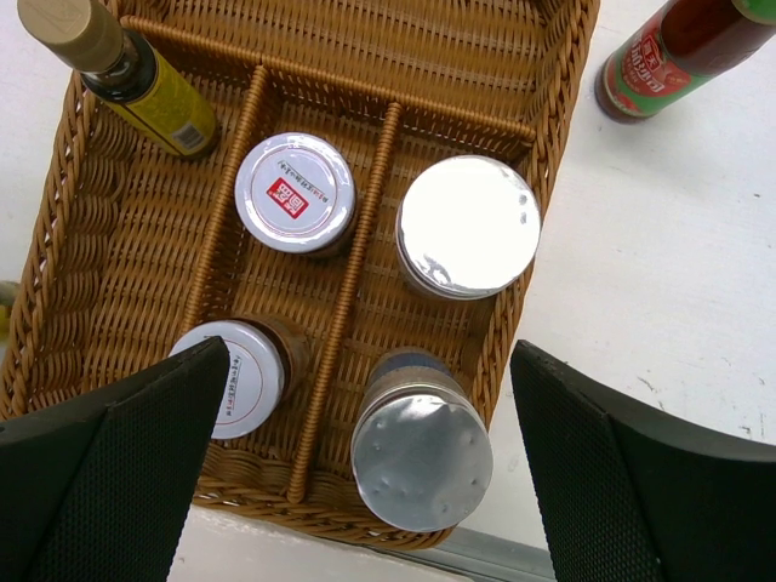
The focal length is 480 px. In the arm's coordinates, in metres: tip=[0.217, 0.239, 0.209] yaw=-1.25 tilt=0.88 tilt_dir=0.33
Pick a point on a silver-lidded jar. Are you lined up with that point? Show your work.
Silver-lidded jar: at (421, 455)
Going straight down, the gripper lands at: (381, 318)
Offset right in the image ≈ 0.019 m
Offset up in the image ≈ -0.045 m
Image right, in the arm's axes = (cos(yaw), sin(yaw)) = (cos(-1.25), sin(-1.25)) = (0.315, -0.949)
Image up, in the arm's axes = (-sin(yaw), cos(yaw)) = (0.949, 0.315)
Move = offset right × image right + offset up × image up = 0.019 × (0.315, -0.949) + (-0.045) × (0.949, 0.315) = (-0.037, -0.032) m
Target = tip + move = (0.217, 0.239) + (-0.037, -0.032) = (0.180, 0.207) m
Distance to move = √((-0.037)² + (-0.032)²) = 0.049 m
Lined up (within 0.02 m)? 0.049 ≥ 0.02, so no
